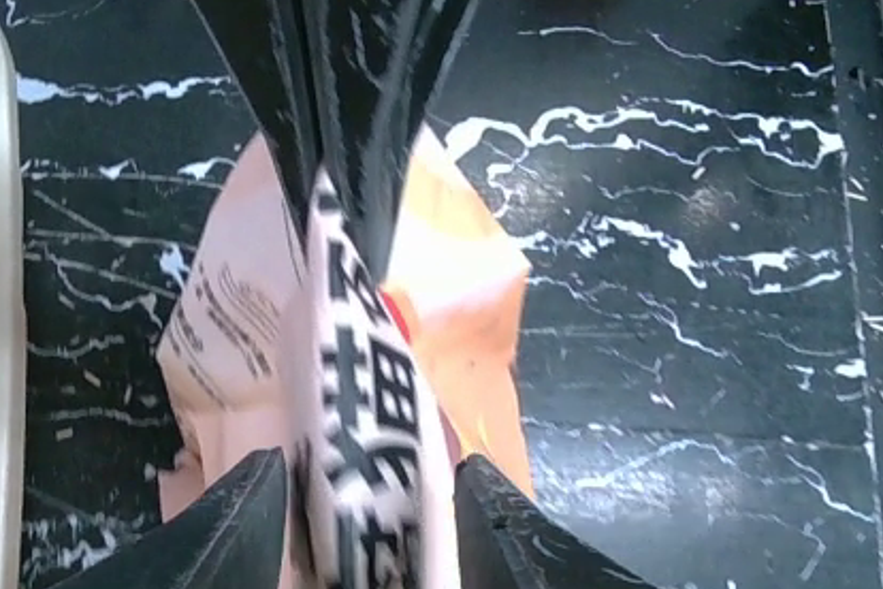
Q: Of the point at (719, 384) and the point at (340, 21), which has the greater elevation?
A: the point at (340, 21)
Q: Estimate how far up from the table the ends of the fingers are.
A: about 16.9 centimetres
